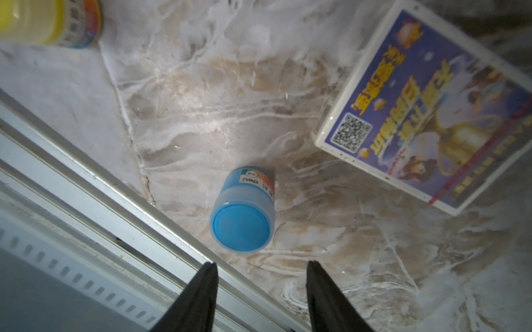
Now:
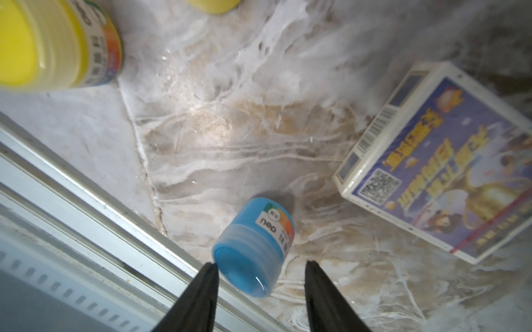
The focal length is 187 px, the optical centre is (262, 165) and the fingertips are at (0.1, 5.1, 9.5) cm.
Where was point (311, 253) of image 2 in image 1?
[297, 220]
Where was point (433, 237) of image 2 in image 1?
[410, 186]
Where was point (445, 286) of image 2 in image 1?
[435, 251]
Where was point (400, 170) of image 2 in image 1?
[369, 113]
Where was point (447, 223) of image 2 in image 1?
[423, 170]
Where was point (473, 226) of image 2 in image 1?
[449, 172]
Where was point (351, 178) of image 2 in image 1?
[323, 125]
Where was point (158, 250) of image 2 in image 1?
[148, 222]
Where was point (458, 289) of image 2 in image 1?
[448, 253]
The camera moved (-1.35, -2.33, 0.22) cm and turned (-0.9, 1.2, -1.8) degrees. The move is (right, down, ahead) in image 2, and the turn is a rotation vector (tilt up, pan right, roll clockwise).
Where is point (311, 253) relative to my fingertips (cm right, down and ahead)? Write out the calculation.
Same point in image 1: (297, 220)
Lens distortion: small
Corrected for the turn = (297, 220) rotated by (0.9, -1.2, 1.8) degrees = (291, 218)
Disparity in y = 218 - 253 = -35 px
Pixels from centre = 218 - 165 = 53 px
Depth = (focal length · move down - pixels from centre · move ahead) / disparity = (187 · (-2.33) - 53 · 0.22) / (-35) = (-435.71 - 11.66) / (-35) = -447.37 / (-35) = 12.8 cm
Right of the camera ≈ 3.4 cm
Down from the camera ≈ 5.7 cm
From the fingertips = (right, down, depth) - fingertips = (3.4, 5.7, 12.8) - (0.1, 5.1, 9.5) = (3.3, 0.6, 3.3) cm
Between the fingers? no
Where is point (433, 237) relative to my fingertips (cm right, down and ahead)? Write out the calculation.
Same point in image 1: (410, 186)
Lens distortion: small
Corrected for the turn = (410, 186) rotated by (0.9, -1.2, 1.8) degrees = (403, 187)
Disparity in y = 187 - 237 = -50 px
Pixels from centre = 187 - 165 = 22 px
Depth = (focal length · move down - pixels from centre · move ahead) / disparity = (187 · (-2.33) - 22 · 0.22) / (-50) = (-435.71 - 4.84) / (-50) = -440.55 / (-50) = 8.8 cm
Right of the camera ≈ 8.1 cm
Down from the camera ≈ 3.2 cm
From the fingertips = (right, down, depth) - fingertips = (8.1, 3.2, 8.8) - (0.1, 5.1, 9.5) = (8.0, -1.9, -0.7) cm
Between the fingers? no
